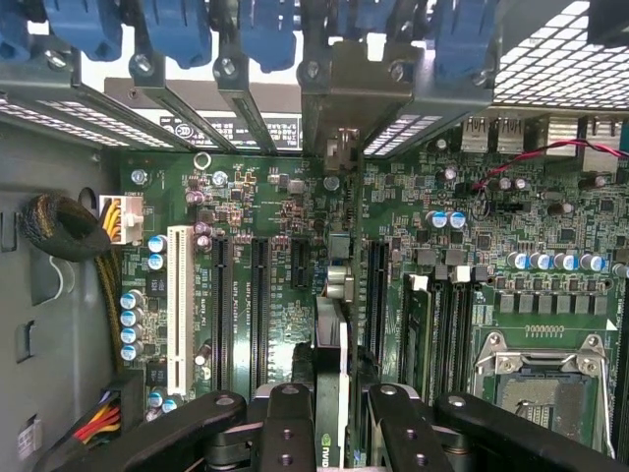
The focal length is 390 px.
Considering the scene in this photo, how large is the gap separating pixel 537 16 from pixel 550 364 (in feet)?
0.62

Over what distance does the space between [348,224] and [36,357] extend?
0.15 meters

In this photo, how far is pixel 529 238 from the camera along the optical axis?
20.8 cm

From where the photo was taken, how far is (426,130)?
0.13 m

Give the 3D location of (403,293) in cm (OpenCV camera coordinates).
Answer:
(4.8, 2.8, 20.8)

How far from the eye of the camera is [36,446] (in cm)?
15.5

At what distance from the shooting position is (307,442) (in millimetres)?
80

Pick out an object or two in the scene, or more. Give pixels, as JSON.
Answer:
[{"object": "gpu", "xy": [332, 345]}]

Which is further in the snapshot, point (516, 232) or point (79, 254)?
point (516, 232)

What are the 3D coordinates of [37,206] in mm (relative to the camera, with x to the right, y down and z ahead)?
(-102, -13, 141)

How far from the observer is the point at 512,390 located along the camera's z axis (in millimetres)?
213

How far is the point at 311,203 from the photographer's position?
0.20 meters

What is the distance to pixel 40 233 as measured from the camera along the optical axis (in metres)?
0.14

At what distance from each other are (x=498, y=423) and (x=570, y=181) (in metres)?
0.17

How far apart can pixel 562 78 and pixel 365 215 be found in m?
0.10

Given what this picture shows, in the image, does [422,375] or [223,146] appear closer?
[223,146]

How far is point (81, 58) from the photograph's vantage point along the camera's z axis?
0.09 metres
